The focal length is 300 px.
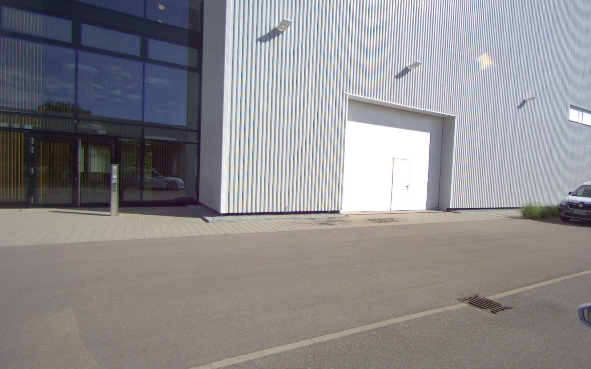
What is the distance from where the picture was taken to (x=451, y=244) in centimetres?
730

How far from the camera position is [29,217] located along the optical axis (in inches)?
313

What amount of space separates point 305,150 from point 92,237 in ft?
22.0

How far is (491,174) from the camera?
16208mm

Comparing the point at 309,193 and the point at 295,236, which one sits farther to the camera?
the point at 309,193

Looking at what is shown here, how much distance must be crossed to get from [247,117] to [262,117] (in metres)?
0.51

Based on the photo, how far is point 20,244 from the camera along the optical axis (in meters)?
5.46

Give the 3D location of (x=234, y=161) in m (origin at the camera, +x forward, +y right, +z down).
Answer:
(9.49, -1.99, -0.75)

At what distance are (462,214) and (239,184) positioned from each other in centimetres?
939

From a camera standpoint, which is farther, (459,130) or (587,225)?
(459,130)

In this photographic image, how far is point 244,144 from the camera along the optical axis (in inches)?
377

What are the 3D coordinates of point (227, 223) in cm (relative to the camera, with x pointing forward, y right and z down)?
(827, -190, 97)

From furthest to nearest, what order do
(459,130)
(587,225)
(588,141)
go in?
1. (588,141)
2. (459,130)
3. (587,225)

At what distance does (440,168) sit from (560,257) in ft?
28.5

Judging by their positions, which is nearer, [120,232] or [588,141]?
[120,232]

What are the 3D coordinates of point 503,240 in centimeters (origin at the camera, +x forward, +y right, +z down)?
(817, 555, 139)

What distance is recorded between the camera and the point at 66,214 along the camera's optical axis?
879 centimetres

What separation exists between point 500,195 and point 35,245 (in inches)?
770

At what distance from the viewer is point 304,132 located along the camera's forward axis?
10631mm

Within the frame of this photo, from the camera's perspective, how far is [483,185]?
52.3 ft

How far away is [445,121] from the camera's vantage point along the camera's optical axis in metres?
14.7

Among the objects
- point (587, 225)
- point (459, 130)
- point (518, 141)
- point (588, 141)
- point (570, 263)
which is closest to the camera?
point (570, 263)

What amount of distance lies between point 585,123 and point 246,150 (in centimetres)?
2493
